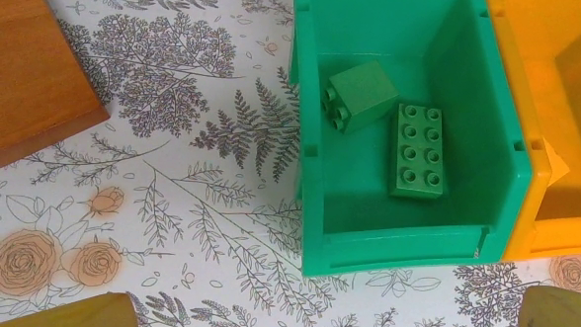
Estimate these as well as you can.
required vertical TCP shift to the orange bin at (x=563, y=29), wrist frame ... up 4 cm
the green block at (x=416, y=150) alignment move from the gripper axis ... right 6 cm / down 3 cm
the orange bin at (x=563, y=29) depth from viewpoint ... 29 cm
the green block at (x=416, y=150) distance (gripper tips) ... 19 cm
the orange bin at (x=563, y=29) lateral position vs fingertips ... right 18 cm
